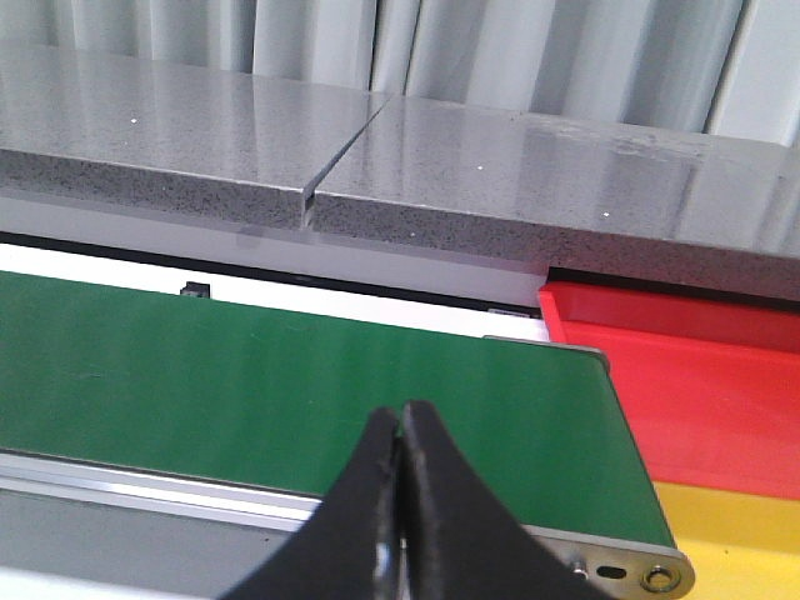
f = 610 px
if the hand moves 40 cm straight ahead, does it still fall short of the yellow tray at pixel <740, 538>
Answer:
no
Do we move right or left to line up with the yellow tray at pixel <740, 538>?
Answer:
right
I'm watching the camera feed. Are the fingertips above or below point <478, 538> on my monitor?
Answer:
above
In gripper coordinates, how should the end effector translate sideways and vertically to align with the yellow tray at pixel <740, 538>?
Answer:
right: 18.6 cm and down: 18.0 cm
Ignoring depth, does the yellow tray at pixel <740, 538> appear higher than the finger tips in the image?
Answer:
no
